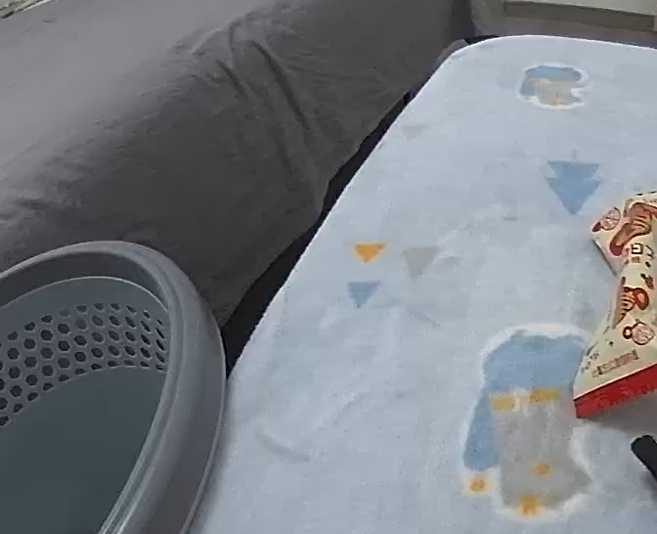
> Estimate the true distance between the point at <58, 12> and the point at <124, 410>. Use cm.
About 125.0 cm
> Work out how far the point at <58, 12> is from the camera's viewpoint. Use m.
About 1.258 m
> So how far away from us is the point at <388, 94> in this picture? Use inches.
About 37.6 in
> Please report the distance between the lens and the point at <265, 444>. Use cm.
About 21.9 cm
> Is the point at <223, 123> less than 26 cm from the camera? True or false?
False
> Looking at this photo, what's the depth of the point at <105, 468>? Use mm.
About 415 mm
